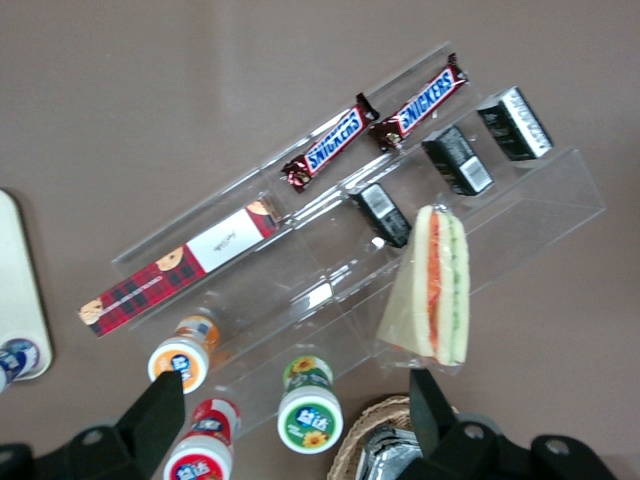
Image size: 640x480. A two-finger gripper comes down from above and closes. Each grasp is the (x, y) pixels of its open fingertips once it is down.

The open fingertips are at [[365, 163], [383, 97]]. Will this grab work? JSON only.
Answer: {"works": true}

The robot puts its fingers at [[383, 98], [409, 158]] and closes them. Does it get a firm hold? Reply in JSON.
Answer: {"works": false, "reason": "blocked"}

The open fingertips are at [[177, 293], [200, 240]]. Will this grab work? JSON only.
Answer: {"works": false, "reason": "too_narrow"}

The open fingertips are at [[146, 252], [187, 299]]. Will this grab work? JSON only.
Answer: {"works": true}

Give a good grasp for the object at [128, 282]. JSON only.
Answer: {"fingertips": [[171, 241], [205, 291]]}

